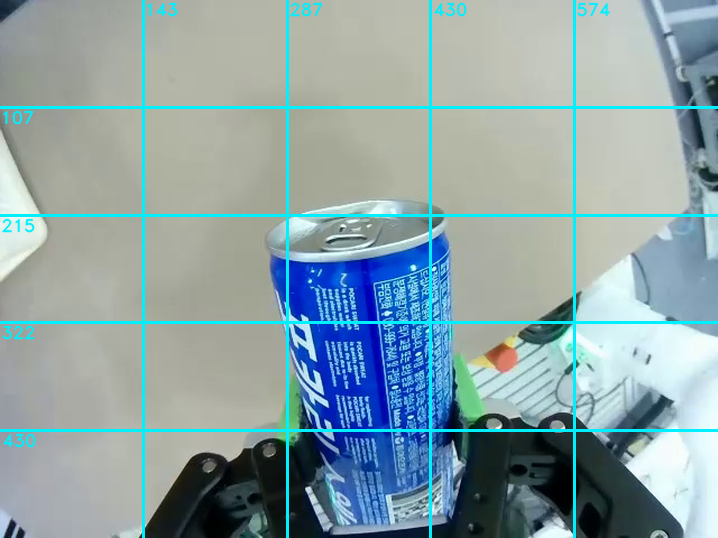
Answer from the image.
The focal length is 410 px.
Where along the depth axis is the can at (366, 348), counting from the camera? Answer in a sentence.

Measured from the camera, the can at (366, 348) is 4.1 inches away.

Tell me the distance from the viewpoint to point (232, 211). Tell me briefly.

The scene depth at point (232, 211) is 14.1 inches.

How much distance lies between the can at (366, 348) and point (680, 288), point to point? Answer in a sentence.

The real-world distance between the can at (366, 348) and point (680, 288) is approximately 102.6 inches.

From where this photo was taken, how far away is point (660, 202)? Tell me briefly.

The distance from the camera to point (660, 202) is 19.4 inches.

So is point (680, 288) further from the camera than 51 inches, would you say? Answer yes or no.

Yes.

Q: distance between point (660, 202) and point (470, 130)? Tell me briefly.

As the crow flies, point (660, 202) to point (470, 130) is 14.1 inches.

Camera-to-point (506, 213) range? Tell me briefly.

The camera sees point (506, 213) at a depth of 16.9 inches.

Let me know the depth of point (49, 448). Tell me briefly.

Along the camera's viewing axis, point (49, 448) is 14.5 inches out.

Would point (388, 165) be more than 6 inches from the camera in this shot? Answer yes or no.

Yes.

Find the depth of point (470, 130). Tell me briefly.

The z-distance from the camera to point (470, 130) is 15.5 inches.

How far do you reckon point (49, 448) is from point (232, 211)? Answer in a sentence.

Measured in 3D, the distance from point (49, 448) to point (232, 211) is 15.2 inches.

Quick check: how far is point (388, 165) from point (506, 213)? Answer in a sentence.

The real-world distance between point (388, 165) and point (506, 213) is approximately 5.8 inches.

